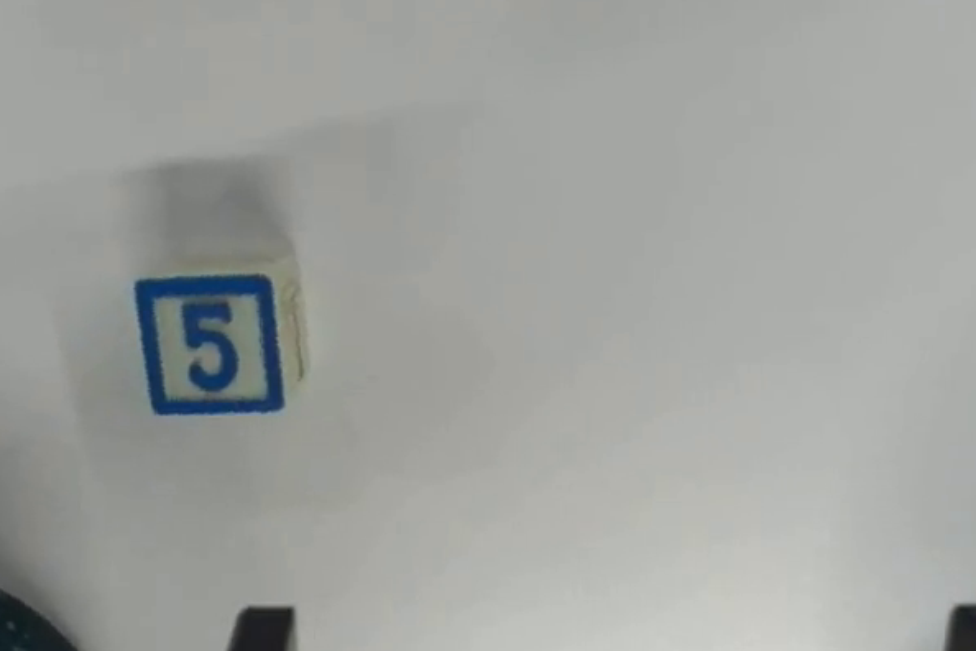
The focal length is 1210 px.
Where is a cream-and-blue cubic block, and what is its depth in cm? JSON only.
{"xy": [220, 323], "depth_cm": 25.1}
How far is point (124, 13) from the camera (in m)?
0.263
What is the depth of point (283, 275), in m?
0.267
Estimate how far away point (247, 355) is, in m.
0.253
